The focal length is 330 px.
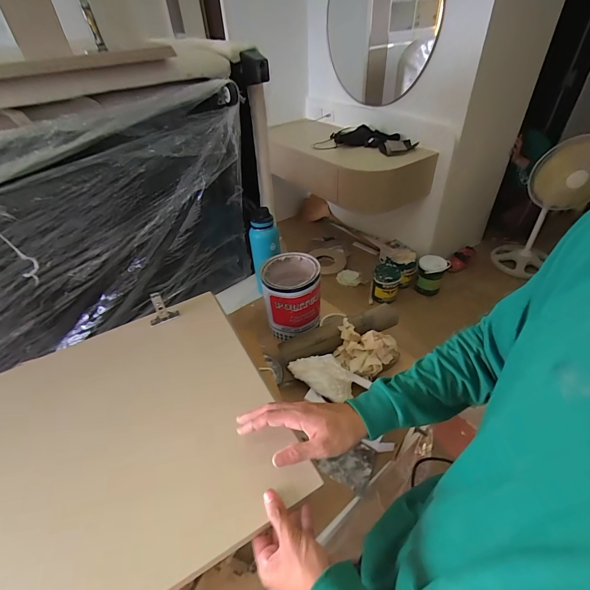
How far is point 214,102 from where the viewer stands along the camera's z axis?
0.822 metres

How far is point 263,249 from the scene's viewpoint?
102.0 centimetres

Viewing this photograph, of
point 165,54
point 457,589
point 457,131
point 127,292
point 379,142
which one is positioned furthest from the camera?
point 379,142

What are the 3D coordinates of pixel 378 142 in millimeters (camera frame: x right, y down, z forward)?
(560, -1028, 2190)

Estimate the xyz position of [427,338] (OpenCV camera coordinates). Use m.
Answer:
(0.884, 0.293, 2.179)

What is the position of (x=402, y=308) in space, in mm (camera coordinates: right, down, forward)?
(750, 91, 2274)

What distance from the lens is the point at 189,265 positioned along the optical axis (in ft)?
3.227

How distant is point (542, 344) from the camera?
0.290 metres

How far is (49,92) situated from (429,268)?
2125mm

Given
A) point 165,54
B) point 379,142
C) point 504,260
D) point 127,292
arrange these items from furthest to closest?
point 504,260, point 379,142, point 127,292, point 165,54

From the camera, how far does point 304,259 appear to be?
3.080ft

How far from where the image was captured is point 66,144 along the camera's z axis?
630mm

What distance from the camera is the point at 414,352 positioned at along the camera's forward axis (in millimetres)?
2135

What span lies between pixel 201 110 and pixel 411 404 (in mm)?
788

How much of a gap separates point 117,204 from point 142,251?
134 millimetres

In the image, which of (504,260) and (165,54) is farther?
(504,260)

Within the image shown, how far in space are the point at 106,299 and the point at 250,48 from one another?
0.757m

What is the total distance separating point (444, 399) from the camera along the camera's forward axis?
18.18 inches

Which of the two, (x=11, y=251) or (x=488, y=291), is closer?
(x=11, y=251)

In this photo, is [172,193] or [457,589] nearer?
[457,589]

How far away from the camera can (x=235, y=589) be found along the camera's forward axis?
0.530 metres

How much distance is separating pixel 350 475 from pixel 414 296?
185.5cm

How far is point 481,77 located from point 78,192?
2.132 m
